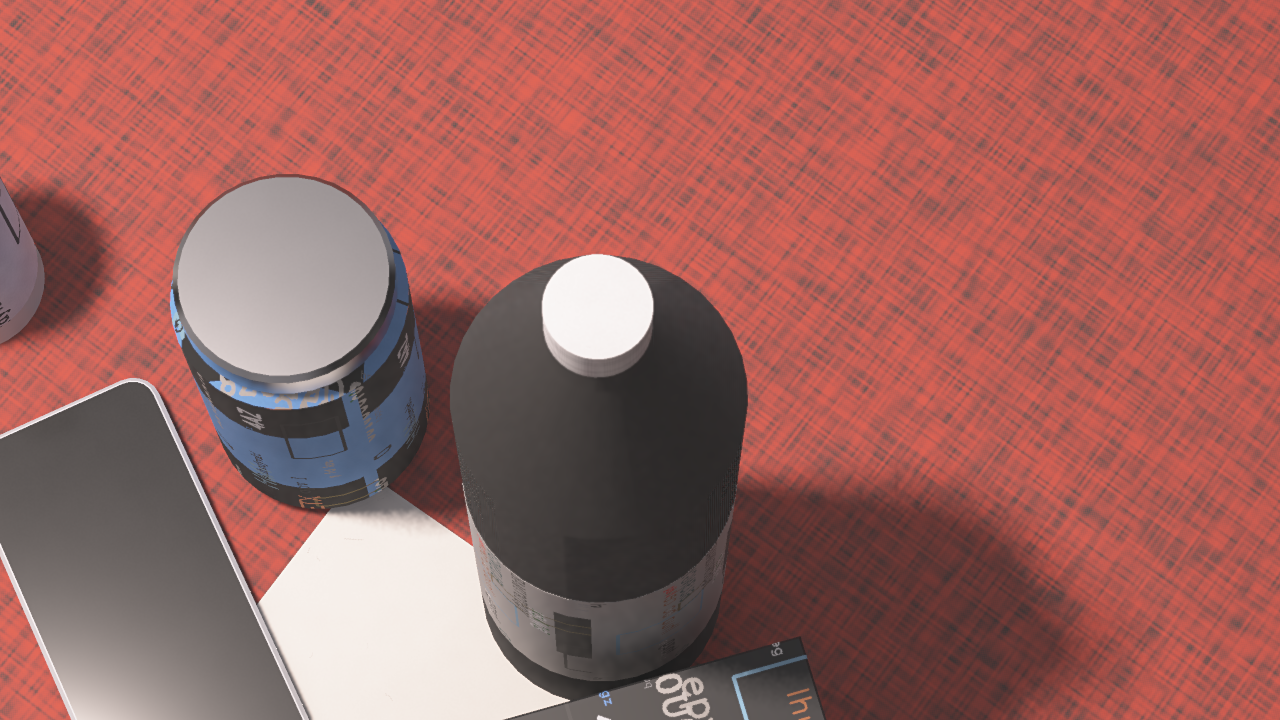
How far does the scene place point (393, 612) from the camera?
1.116 metres

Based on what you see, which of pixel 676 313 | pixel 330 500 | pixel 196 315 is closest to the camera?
pixel 676 313

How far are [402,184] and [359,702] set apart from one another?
7.97 inches

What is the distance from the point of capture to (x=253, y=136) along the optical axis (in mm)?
1176

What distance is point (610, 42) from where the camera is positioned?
1189 mm

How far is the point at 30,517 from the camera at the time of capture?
1.118 metres

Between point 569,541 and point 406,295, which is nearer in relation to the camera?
point 569,541

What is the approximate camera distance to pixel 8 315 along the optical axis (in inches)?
44.52

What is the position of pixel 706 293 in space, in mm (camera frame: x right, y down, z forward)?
(25, -25, 1157)

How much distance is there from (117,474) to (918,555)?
0.297 m

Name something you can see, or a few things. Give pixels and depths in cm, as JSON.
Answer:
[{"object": "jar", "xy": [302, 339], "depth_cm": 99.2}]

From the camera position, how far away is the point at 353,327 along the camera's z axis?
99.4cm

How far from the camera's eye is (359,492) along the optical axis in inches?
43.80

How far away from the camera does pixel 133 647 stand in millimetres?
1103

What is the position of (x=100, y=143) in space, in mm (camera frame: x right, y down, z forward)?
(-208, -83, 1174)

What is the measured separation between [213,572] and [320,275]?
16.2 centimetres

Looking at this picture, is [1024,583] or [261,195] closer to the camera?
[261,195]

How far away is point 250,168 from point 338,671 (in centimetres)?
20.1
